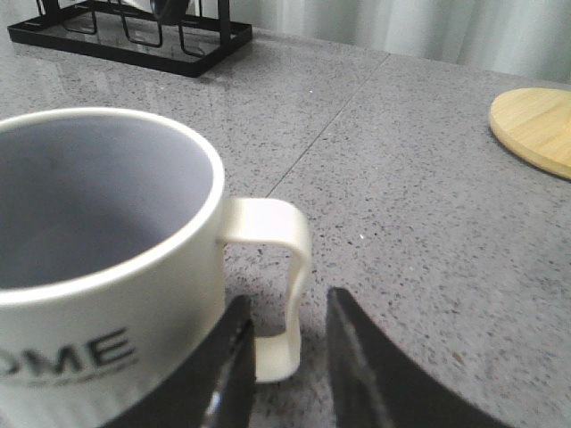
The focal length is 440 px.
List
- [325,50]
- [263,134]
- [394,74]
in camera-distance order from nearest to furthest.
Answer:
1. [263,134]
2. [394,74]
3. [325,50]

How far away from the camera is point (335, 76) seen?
1.385 ft

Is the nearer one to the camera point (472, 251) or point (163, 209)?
point (163, 209)

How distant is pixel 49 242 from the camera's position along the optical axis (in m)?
0.150

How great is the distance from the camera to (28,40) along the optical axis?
450mm

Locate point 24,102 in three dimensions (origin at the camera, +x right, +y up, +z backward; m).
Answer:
(-0.205, 0.081, -0.352)

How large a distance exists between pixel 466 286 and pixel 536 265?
45 millimetres

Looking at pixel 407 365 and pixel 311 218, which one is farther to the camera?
pixel 311 218

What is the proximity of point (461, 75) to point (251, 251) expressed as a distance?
320 mm

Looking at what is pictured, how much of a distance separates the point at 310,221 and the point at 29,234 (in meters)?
0.144

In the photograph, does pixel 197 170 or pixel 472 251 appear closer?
pixel 197 170

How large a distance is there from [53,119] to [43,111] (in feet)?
0.802

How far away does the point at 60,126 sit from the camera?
0.134m

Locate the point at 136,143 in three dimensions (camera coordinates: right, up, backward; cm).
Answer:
(-4.5, 1.9, -13.7)

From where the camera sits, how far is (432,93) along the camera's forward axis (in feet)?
1.306

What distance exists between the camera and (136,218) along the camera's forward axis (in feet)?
0.504

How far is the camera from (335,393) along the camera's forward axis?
0.103 m

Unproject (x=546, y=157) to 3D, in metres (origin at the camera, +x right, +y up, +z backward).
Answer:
(0.175, 0.031, -0.294)

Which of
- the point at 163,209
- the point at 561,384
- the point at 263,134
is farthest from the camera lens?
the point at 263,134

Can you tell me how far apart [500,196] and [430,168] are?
4.6 centimetres

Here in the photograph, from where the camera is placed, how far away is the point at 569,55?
446 mm

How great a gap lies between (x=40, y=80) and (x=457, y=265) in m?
0.367

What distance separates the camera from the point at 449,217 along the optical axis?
0.258 metres
